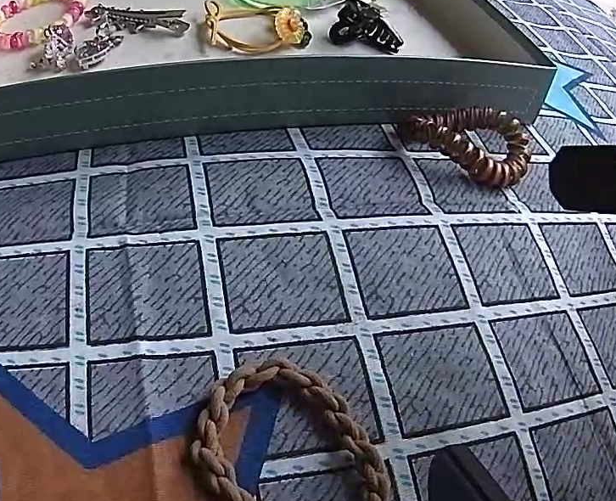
From the viewpoint of this shot, is the spot at x=428, y=104 under 90 millimeters away? Reply YES or NO.
Answer:
NO
camera-to-spot at x=402, y=12 minus camera-to-spot at x=105, y=472? (in millimetres)
Answer:
About 191 millimeters
300 millimeters: is the spot at x=485, y=251 farther than that from the camera? Reply YES or NO.
Answer:
NO
how far away is the spot at x=611, y=435 from the camera in this shot
(in millimetres)
Answer:
About 150 millimeters
I'd like the distance from the camera to the spot at x=71, y=31. (in millimetres)
Answer:
About 232 millimeters
camera to the spot at x=71, y=252 distance pls
(in millimetres)
Answer:
About 159 millimeters
